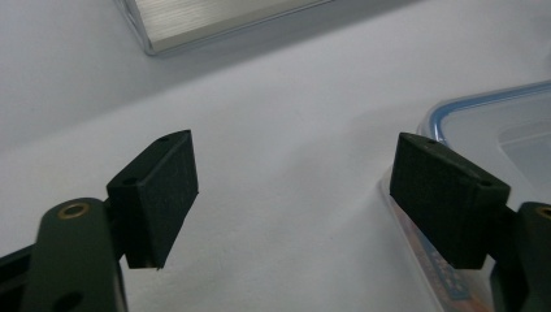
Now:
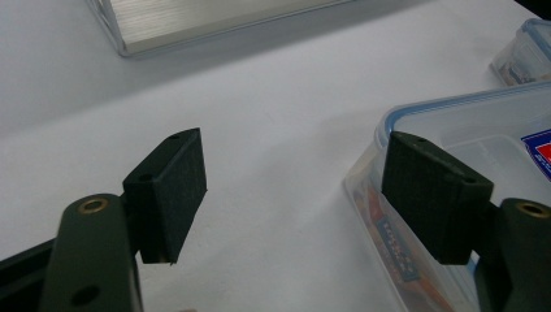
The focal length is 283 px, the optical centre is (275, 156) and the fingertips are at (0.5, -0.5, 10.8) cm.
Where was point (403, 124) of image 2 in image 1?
[452, 120]
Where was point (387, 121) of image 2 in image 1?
[433, 117]
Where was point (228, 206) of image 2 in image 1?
[254, 209]
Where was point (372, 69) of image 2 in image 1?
[413, 59]
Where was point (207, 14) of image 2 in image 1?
[233, 8]
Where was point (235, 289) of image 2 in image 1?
[262, 298]
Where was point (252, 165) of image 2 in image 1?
[279, 165]
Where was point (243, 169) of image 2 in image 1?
[269, 170]
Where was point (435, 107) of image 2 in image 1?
[492, 101]
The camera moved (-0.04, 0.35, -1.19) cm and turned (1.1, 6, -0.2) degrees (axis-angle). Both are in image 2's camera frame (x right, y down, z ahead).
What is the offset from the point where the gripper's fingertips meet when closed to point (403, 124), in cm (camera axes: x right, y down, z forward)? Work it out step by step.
Match in image 1: (452, 120)
Lens distortion: small
Corrected for the turn = (452, 120) rotated by (-1.1, -6, 0.2) degrees = (413, 128)
Shift in x = 413 - 403 = 10 px
Pixels from centre = 413 - 275 = 138 px
Depth = (focal length · move right - pixels from centre · move ahead) / shift = (283 · (-0.04) - 138 · (-1.19)) / 10 = (-11.32 - (-164.22)) / 10 = 152.9 / 10 = 15.3 cm
Right of the camera = (x - centre x) · depth / focal length = (403 - 275) · 15.3 / 283 = 6.9 cm
Down from the camera = (y - centre y) · depth / focal length = (124 - 156) · 15.3 / 283 = -1.7 cm
Offset = (right, down, depth) - fingertips = (6.9, -1.7, 15.3) - (0.5, -0.5, 10.8) = (6.4, -1.2, 4.5) cm
Between the fingers? no
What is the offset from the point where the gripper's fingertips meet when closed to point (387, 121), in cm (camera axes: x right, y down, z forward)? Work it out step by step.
Match in image 1: (433, 117)
Lens distortion: small
Corrected for the turn = (433, 117) rotated by (-1.1, -6, 0.2) degrees = (396, 125)
Shift in x = 396 - 387 = 9 px, too small to triangulate
Estimated depth ≈ 14.2 cm
Right of the camera = (x - centre x) · depth / focal length = (387 - 275) · 14.2 / 283 = 5.6 cm
Down from the camera = (y - centre y) · depth / focal length = (121 - 156) · 14.2 / 283 = -1.8 cm
Offset = (right, down, depth) - fingertips = (5.6, -1.8, 14.2) - (0.5, -0.5, 10.8) = (5.1, -1.3, 3.4) cm
Between the fingers? no
